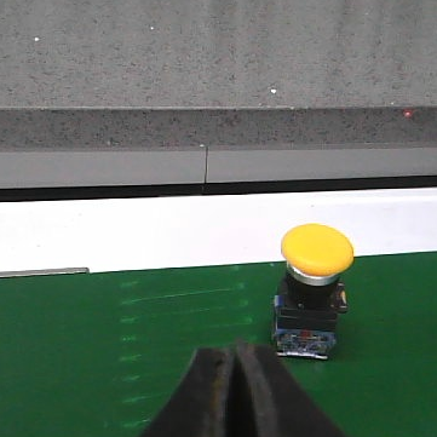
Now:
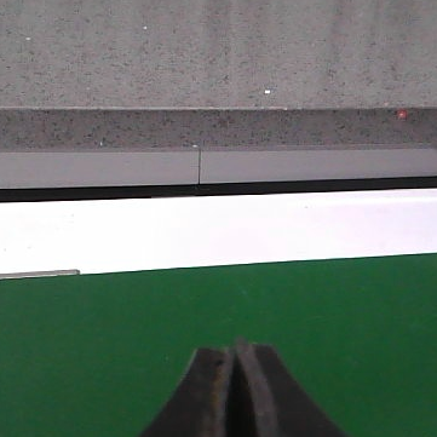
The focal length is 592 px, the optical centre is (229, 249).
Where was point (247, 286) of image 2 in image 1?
[254, 284]
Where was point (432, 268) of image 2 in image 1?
out of view
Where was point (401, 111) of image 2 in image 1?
[407, 110]
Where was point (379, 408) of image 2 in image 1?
[385, 405]
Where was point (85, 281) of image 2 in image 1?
[92, 279]
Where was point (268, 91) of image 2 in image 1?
[274, 90]
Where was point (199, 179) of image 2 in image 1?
[205, 178]
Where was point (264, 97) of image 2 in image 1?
[270, 96]
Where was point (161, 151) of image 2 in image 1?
[168, 151]
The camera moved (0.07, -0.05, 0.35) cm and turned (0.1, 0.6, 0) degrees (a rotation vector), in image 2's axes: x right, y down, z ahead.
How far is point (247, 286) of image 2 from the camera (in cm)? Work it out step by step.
In image 1: (254, 284)
Lens distortion: small
Corrected for the turn = (254, 284) rotated by (-0.1, -0.6, 0) degrees = (248, 285)
Disparity in x = 248 - 247 = 1 px, too small to triangulate
Estimated depth ≈ 39.1 cm
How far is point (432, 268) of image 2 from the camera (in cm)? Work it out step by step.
In image 1: out of view, so can't triangulate
Estimated depth ≈ 41.7 cm
